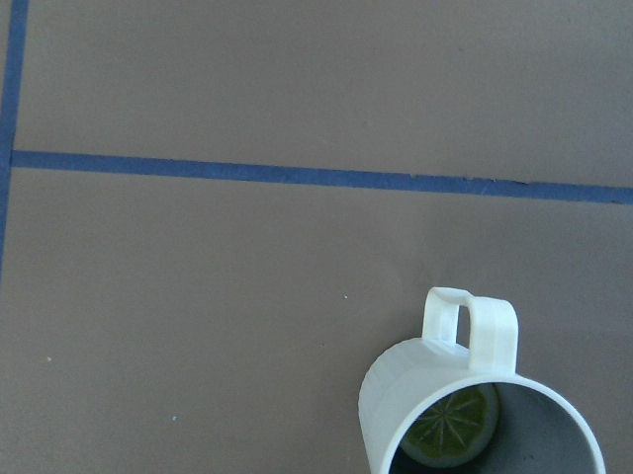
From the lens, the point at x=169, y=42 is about 27 centimeters away.
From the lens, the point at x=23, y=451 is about 26 centimeters away.
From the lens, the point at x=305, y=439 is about 26 centimeters away.
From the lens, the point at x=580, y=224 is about 27 centimeters away.
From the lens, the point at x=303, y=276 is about 27 centimeters away.
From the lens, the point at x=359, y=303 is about 27 centimeters away.
